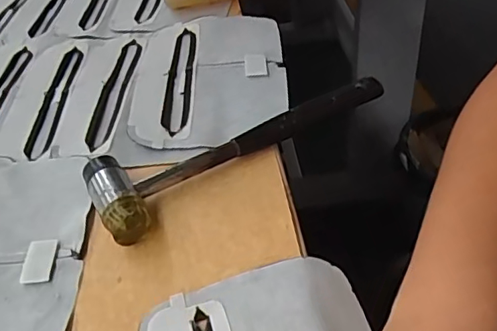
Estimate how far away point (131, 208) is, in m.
0.385
